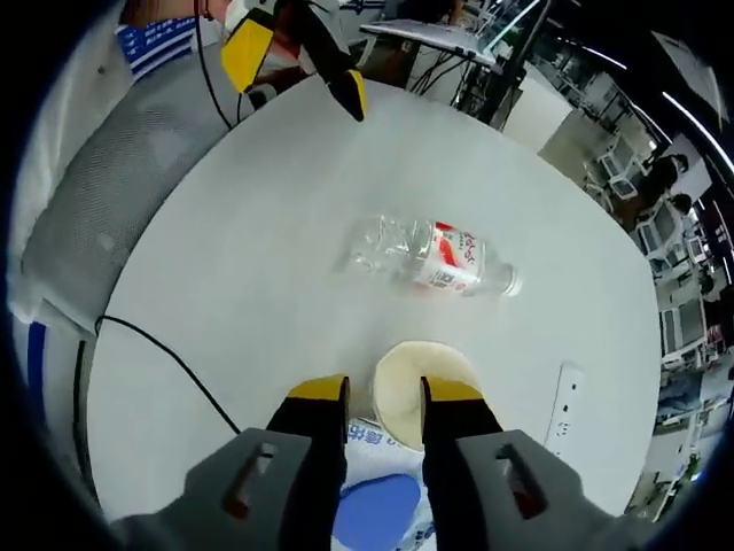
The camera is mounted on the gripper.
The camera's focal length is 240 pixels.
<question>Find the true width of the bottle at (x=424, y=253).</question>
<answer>59 mm</answer>
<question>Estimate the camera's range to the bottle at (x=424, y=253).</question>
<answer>194 mm</answer>
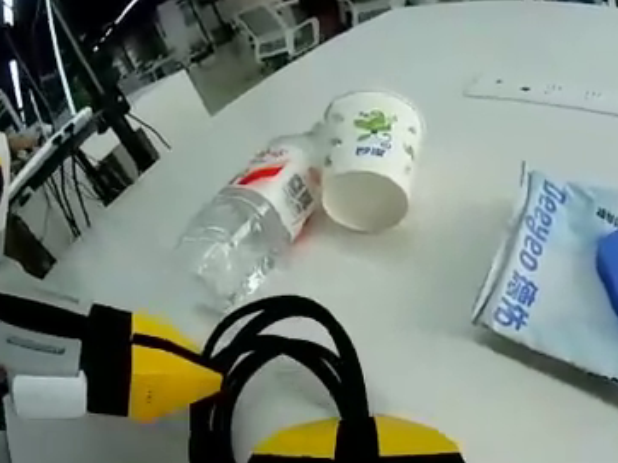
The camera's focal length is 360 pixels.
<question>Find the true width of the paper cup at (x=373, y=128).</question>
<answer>55 mm</answer>
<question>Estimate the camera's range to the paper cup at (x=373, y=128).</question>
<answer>211 mm</answer>
